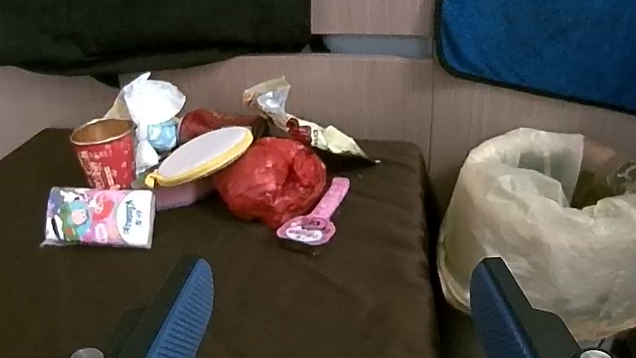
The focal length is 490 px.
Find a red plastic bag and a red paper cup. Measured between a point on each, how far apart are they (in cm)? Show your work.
Red plastic bag: pixel (271, 181), depth ≈ 44.3 cm
Red paper cup: pixel (102, 151), depth ≈ 45.3 cm
Difference in the image plane ≈ 18.0 cm
Depth difference = 45.3 - 44.3 = 1.0 cm
Distance = √(difference in the image plane² + depth difference²) = √(18.0² + 1.0²) = 18.0 cm
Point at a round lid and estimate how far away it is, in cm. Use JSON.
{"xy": [206, 157], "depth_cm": 44.2}
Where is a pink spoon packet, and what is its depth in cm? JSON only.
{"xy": [314, 221], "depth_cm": 43.7}
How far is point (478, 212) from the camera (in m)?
0.447
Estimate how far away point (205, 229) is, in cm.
45.1
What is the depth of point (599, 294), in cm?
39.8
